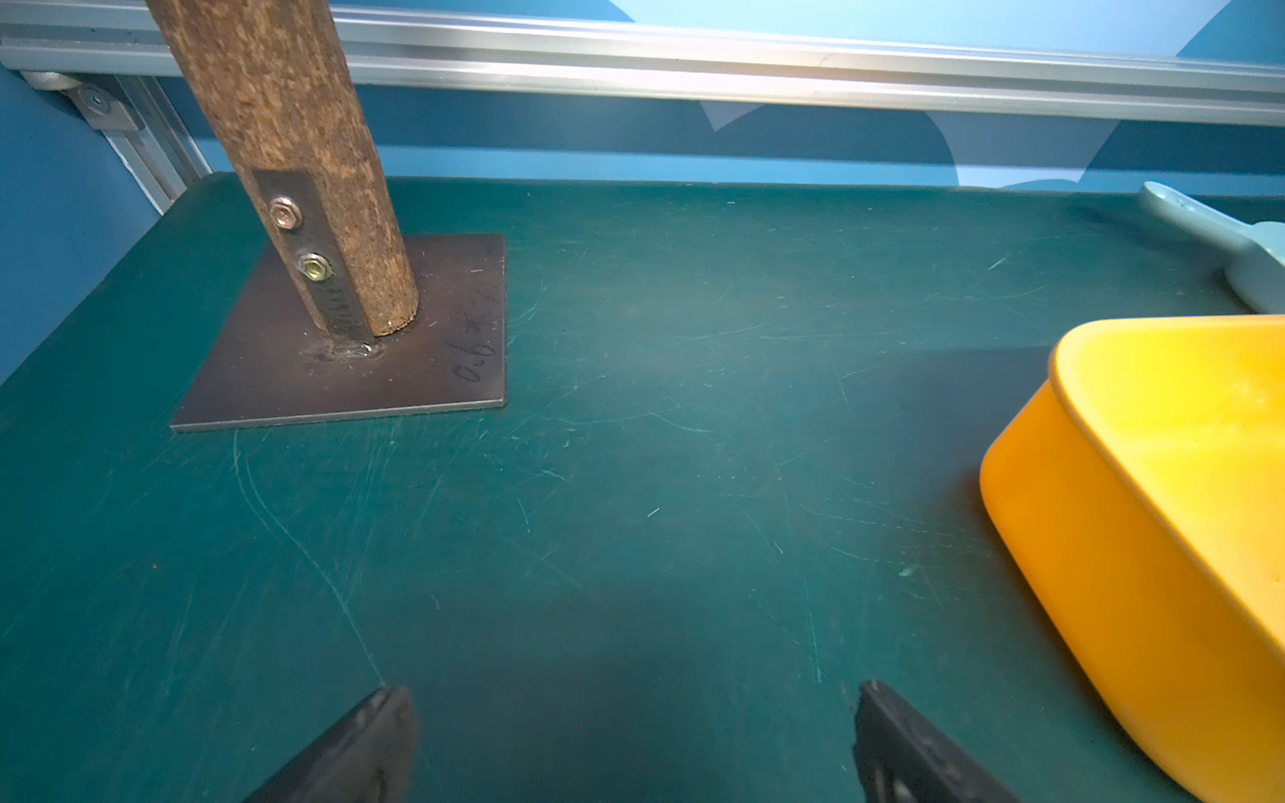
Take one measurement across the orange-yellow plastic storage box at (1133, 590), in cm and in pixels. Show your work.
True size ≈ 13.8 cm
Edge pixels: (1133, 320), (1133, 737)
Apparent size = 737 − 320 = 417 px
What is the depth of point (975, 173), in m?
0.40
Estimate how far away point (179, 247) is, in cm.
26.7
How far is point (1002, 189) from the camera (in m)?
0.38
